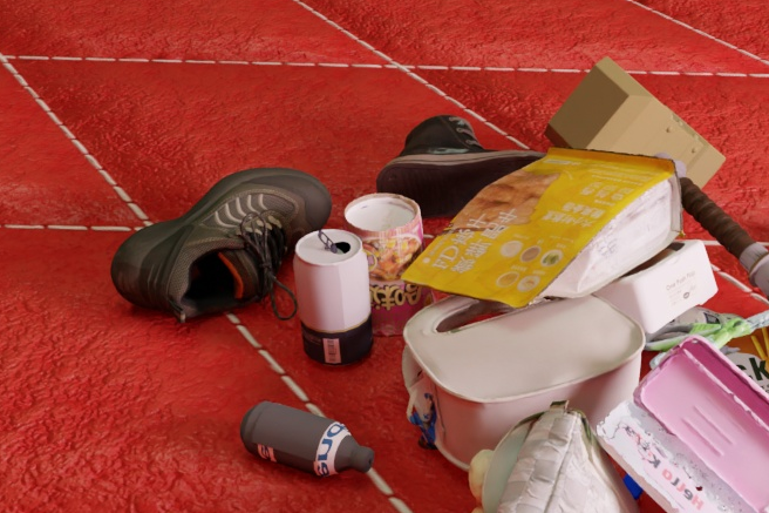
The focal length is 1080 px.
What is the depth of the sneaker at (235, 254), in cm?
103.9
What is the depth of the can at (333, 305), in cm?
95.9
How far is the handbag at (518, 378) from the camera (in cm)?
91.6
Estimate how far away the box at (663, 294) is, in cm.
99.8
